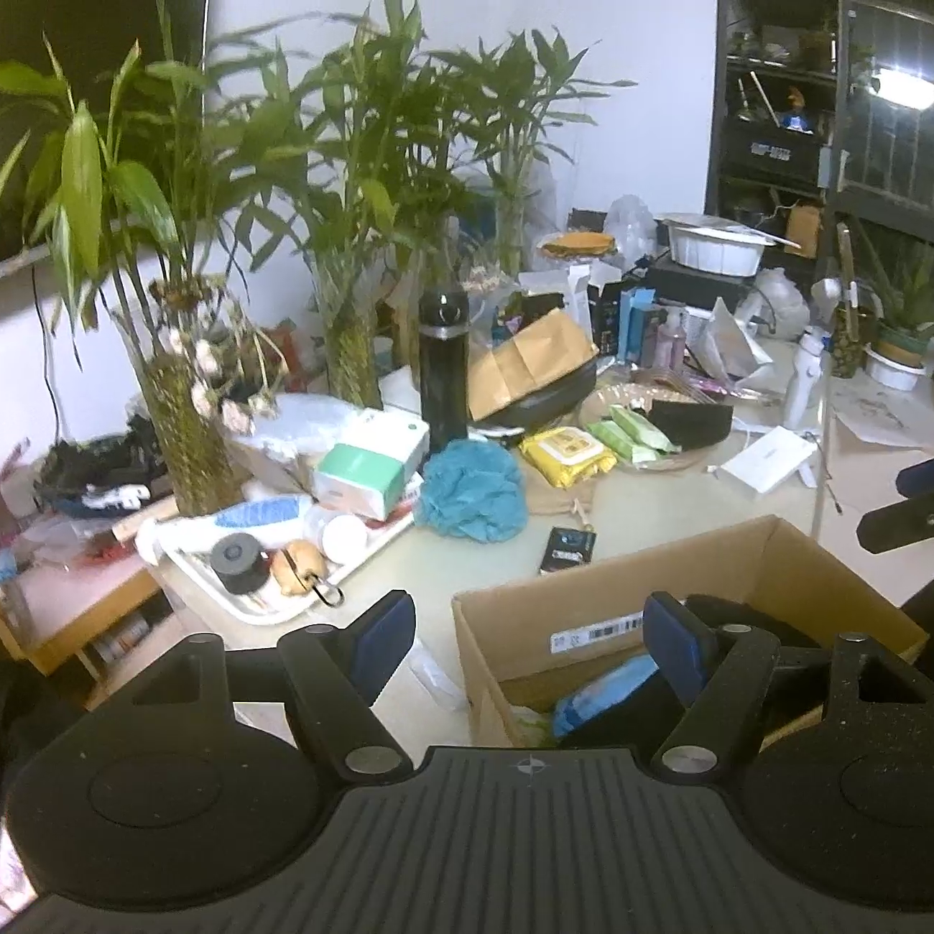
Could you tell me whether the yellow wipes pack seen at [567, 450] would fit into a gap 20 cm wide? Yep
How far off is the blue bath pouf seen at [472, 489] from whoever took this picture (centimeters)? 56.1 cm from the camera.
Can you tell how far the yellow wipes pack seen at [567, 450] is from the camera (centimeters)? It's about 69.5 cm away.
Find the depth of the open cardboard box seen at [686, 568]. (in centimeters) 36.8 cm.
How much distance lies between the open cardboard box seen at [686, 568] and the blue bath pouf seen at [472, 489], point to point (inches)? It's about 10.4 in.
